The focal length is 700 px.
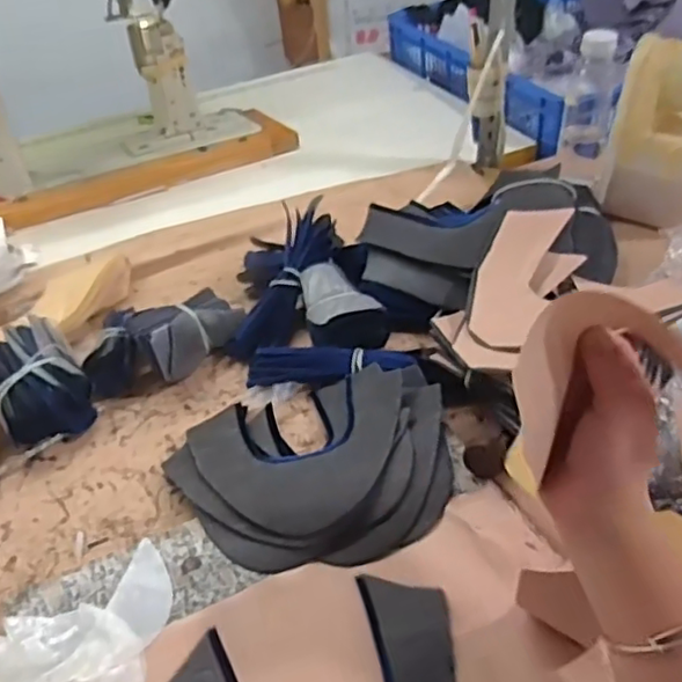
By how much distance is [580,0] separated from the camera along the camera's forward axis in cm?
142.7

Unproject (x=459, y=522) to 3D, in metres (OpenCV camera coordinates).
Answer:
(0.093, 0.143, 0.554)

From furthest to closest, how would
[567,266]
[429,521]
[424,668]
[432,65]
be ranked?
[432,65], [567,266], [429,521], [424,668]

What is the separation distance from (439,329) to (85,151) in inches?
28.89

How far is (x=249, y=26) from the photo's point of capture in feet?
7.575

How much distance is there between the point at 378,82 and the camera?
125.7 cm

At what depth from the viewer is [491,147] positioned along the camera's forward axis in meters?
0.975

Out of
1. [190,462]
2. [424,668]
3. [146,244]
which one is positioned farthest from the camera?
[146,244]

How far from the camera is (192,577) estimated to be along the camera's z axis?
53.3cm

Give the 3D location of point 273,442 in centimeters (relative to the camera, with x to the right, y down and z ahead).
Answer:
(-6.1, 9.2, 63.0)

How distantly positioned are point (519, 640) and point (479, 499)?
0.120 meters

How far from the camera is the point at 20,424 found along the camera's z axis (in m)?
0.638

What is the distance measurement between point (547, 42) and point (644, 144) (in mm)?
684

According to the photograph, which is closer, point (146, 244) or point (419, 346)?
point (419, 346)

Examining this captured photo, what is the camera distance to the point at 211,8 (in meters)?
2.266

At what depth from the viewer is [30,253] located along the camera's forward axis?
0.878m

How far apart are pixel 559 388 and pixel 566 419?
0.73 inches

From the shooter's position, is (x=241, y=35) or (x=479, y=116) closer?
(x=479, y=116)

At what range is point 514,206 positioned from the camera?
765 millimetres

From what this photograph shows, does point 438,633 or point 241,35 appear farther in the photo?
point 241,35

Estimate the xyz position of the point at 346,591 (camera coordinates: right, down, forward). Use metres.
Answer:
(0.004, 0.184, 0.512)

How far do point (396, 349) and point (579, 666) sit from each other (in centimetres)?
37.1

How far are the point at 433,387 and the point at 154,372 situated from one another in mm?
293
